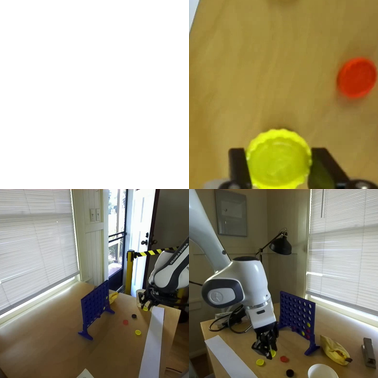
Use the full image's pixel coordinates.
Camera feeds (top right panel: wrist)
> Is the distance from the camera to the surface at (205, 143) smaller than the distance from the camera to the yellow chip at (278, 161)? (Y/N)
N
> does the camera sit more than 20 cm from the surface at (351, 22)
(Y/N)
Y
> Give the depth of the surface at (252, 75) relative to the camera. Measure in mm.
266 mm
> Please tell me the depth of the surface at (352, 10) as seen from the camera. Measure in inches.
10.9 in
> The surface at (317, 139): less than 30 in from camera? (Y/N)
Y
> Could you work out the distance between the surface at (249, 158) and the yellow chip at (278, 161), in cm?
1.4 cm
